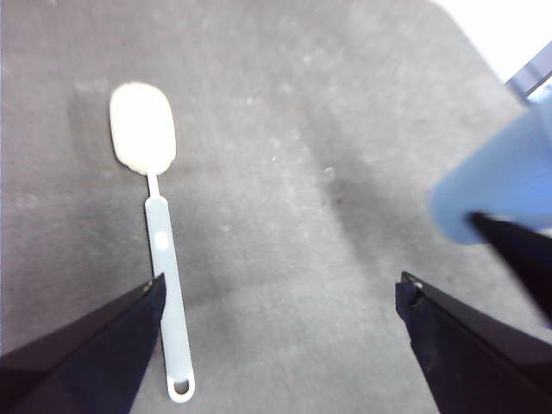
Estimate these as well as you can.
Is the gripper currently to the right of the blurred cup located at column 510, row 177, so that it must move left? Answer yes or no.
No
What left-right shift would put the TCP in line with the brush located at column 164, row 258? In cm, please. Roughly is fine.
I'd say 10 centimeters left.
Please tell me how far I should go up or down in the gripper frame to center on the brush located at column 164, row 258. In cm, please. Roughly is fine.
Go 8 centimeters down.
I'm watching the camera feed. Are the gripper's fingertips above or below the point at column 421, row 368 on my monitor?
In the photo, the gripper's fingertips are above the point at column 421, row 368.
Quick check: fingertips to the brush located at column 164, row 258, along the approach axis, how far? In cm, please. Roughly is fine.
About 18 centimeters, forward only.
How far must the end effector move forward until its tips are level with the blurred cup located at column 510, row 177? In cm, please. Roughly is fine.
Approximately 9 centimeters.
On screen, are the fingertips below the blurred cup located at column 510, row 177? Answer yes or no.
Yes.
